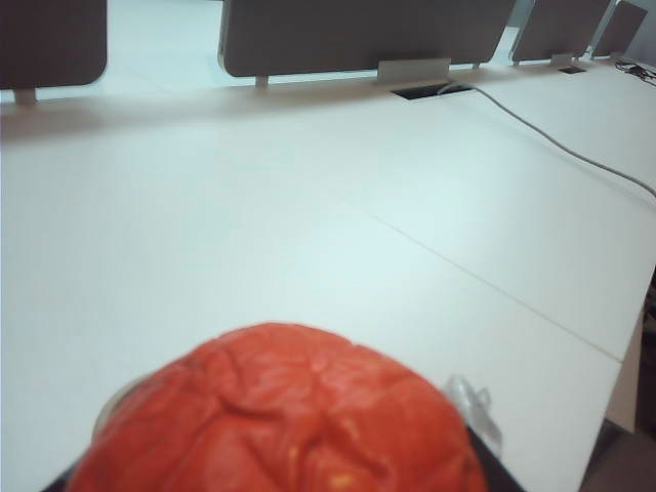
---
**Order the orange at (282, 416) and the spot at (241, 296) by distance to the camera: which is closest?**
the orange at (282, 416)

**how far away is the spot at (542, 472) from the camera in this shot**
around 30.6 cm

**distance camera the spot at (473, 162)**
around 78.8 cm

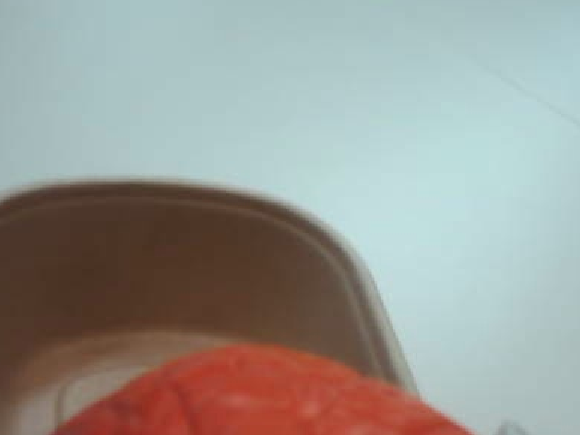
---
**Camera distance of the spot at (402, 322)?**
around 24.5 cm

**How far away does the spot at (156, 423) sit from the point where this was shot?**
around 7.2 cm

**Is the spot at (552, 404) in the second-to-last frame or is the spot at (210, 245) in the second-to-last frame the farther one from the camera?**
the spot at (210, 245) in the second-to-last frame

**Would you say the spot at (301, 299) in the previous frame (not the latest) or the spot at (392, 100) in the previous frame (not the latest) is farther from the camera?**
the spot at (392, 100) in the previous frame (not the latest)

